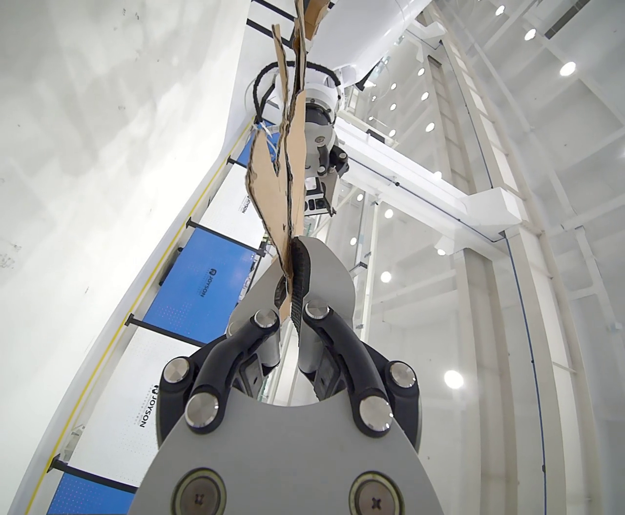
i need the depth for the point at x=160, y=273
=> 2.585 meters.
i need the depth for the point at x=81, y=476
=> 1.765 meters.
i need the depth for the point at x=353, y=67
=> 0.309 meters.
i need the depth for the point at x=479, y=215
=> 2.994 meters.
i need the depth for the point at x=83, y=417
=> 1.967 meters.
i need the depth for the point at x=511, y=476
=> 2.110 meters.
